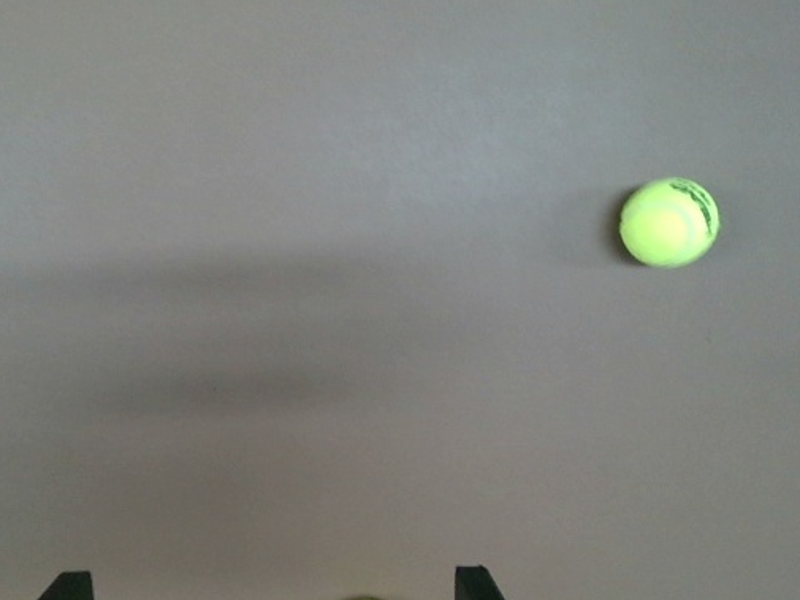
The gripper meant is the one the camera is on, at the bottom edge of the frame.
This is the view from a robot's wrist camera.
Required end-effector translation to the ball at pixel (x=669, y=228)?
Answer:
For the tool tip to get to the ball at pixel (x=669, y=228), move it 28 cm to the right, 12 cm up and 30 cm forward.
